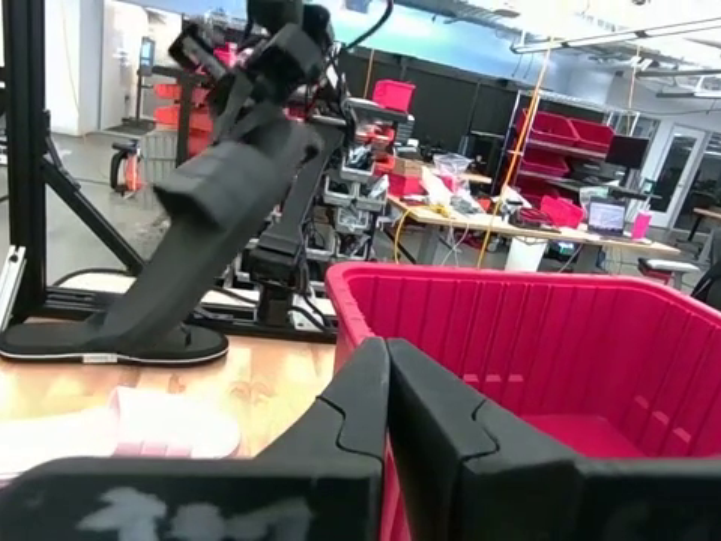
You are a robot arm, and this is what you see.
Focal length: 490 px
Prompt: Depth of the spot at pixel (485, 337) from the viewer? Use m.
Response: 0.609 m

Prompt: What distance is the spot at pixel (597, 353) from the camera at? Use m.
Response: 0.657 m

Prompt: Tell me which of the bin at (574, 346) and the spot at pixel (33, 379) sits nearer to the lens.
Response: The spot at pixel (33, 379)

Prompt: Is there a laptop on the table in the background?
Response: Yes, an open laptop sits on the table at the back.

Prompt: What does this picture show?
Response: It shows a robot gripper's view of a workspace in a busy lab, with footwear on a wooden surface and a large open container alongside.

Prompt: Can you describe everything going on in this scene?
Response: A dark gripper reaches in over a wooden surface, with an empty pinkish-red bin on the right and pale and dark sandal-like items on the left. Another robot arm is blurred behind the dark item. In the background is a cluttered workshop with a long table, a laptop, and shelves holding red bins.

